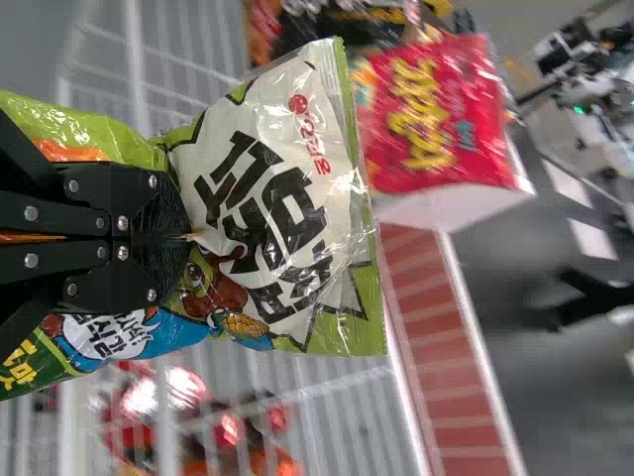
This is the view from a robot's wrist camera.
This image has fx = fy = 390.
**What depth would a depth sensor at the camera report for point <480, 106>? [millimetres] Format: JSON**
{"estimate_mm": 365}

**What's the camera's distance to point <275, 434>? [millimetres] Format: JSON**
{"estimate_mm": 466}

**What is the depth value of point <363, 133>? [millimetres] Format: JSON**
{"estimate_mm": 381}

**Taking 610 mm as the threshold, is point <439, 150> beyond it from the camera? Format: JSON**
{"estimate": false}

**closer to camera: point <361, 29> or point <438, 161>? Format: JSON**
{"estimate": "point <438, 161>"}

